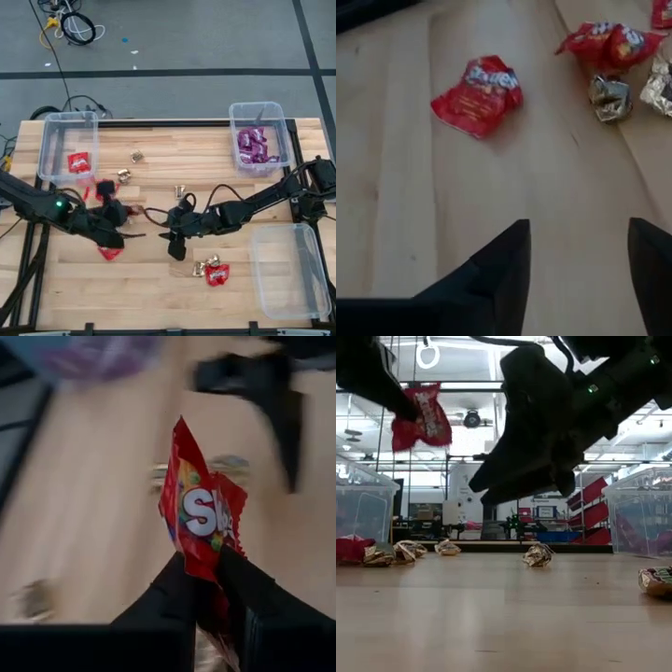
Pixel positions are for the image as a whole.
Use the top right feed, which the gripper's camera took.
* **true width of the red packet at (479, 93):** 6 centimetres
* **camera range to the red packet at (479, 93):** 25 centimetres
